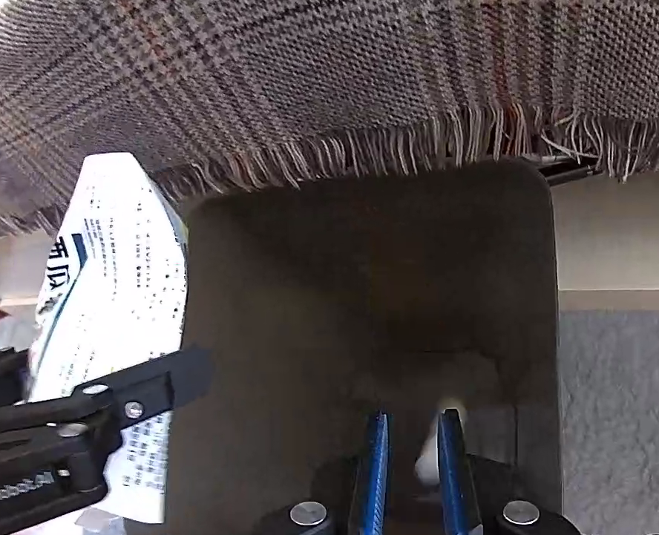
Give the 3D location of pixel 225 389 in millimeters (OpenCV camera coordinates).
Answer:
(-47, 52, 195)

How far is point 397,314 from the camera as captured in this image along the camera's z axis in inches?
6.94

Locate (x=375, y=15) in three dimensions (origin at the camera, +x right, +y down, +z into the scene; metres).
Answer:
(0.011, -0.080, 0.130)

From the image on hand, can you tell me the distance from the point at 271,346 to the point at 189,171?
0.101m

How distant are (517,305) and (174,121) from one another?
0.535 feet

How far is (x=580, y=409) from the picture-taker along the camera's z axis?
0.312 meters

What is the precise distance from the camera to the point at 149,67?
0.160 metres

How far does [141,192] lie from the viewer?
0.155 m

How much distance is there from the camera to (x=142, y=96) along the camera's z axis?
17.5 cm

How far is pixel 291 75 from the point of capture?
16.0 centimetres

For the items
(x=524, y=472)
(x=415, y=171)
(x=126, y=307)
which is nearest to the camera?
(x=524, y=472)

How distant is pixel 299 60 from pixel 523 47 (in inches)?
3.01

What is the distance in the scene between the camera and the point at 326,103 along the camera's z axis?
0.171 m

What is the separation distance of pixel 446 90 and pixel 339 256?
0.083 meters

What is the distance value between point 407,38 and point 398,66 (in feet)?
0.042

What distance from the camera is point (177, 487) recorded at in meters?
0.186

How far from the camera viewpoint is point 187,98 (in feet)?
0.577

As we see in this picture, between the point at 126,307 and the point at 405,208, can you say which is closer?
the point at 126,307

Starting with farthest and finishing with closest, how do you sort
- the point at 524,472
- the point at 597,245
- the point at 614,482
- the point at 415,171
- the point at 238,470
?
the point at 597,245, the point at 614,482, the point at 415,171, the point at 238,470, the point at 524,472

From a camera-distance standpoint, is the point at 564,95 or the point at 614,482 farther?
the point at 614,482

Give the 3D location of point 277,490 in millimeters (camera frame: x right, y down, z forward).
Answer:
(-23, 87, 167)

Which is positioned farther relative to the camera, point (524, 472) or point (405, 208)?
point (405, 208)

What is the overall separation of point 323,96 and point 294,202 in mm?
65
